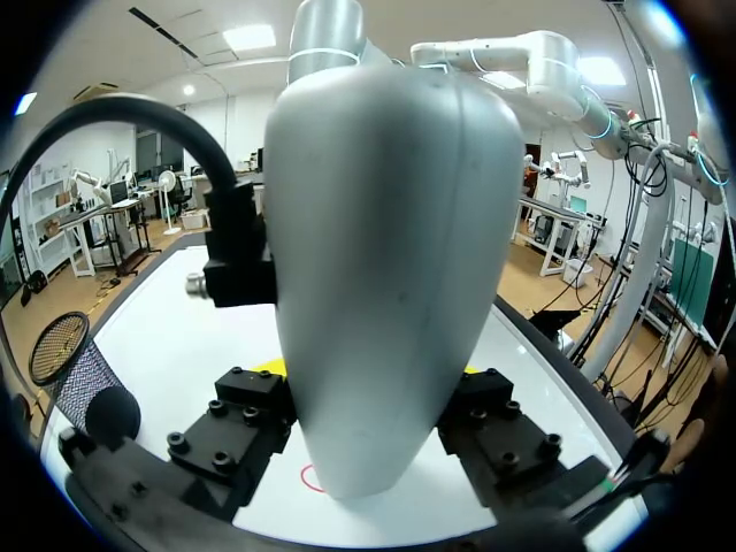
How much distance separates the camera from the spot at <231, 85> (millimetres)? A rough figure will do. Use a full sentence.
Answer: In camera coordinates, the spot at <231, 85> has a depth of 2979 millimetres.
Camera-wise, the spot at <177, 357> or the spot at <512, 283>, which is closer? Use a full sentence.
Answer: The spot at <177, 357> and the spot at <512, 283> differ in depth, and the closer of them is the spot at <177, 357>.
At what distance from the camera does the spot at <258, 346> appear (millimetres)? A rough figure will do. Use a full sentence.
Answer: Relative to the camera, the spot at <258, 346> sits at a depth of 228 millimetres.
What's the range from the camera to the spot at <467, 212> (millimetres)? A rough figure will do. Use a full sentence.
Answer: By my estimate, the spot at <467, 212> is 41 millimetres from the camera.
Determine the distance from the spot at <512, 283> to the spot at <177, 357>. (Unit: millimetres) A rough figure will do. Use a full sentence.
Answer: distance from the spot at <512, 283> to the spot at <177, 357> is roughly 2471 millimetres
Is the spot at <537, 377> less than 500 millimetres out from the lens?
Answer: Yep.
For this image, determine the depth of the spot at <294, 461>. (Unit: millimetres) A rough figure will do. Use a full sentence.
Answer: The z-distance from the camera to the spot at <294, 461> is 125 millimetres.
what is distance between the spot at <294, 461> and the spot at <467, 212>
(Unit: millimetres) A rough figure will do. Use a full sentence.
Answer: The spot at <294, 461> and the spot at <467, 212> are 182 millimetres apart.
